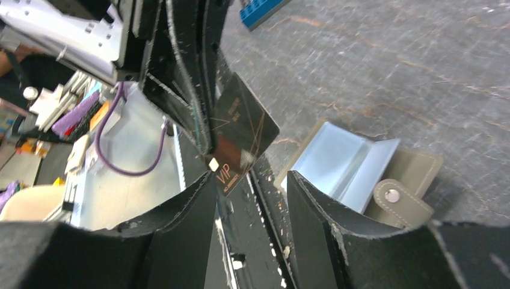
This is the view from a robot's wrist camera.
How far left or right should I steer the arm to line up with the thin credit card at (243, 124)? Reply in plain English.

Looks like 0.6 cm left.

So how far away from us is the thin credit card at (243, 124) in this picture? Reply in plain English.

Somewhere near 17.6 cm.

